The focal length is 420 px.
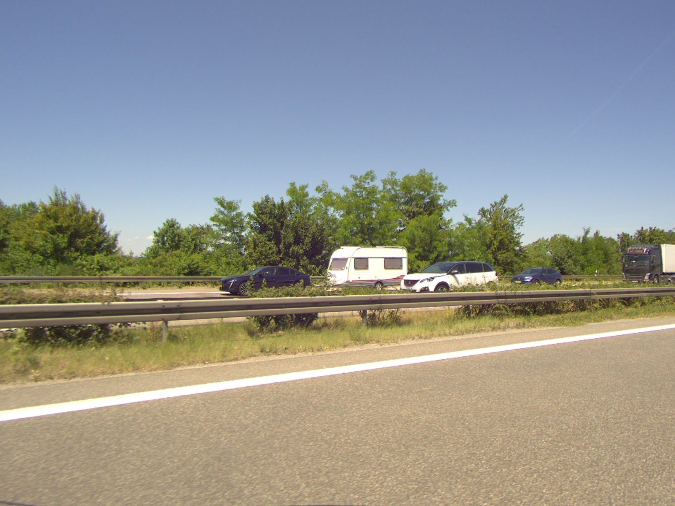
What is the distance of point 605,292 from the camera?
13.4m

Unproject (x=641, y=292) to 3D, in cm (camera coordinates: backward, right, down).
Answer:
(-1571, 1124, 140)

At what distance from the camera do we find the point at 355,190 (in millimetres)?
38816

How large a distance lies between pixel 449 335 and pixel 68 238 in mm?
25544

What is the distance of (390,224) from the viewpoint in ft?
131

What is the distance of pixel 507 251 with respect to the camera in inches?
1824

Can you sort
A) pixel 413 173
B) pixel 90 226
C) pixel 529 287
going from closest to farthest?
pixel 529 287 < pixel 90 226 < pixel 413 173

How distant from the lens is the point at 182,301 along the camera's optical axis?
6.55 metres

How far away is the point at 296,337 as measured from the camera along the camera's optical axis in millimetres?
7075

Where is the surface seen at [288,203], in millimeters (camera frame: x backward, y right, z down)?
(-34585, -4101, -4001)

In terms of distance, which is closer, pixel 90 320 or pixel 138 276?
pixel 90 320

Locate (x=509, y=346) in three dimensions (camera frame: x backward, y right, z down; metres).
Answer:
(-7.14, 2.93, 1.54)

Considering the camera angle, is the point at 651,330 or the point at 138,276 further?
the point at 138,276

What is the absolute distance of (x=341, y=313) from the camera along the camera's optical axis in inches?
409

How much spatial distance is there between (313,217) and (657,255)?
34654mm

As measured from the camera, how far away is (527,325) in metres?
9.72

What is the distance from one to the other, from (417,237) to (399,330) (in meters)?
34.0

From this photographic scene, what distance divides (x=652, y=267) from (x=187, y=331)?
48.3 m

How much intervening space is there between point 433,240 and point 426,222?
6.22 ft

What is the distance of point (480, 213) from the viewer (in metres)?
47.3

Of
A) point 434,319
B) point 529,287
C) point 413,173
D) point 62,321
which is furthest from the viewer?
point 413,173

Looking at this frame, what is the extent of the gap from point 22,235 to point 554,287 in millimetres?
27312

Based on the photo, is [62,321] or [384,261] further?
[384,261]
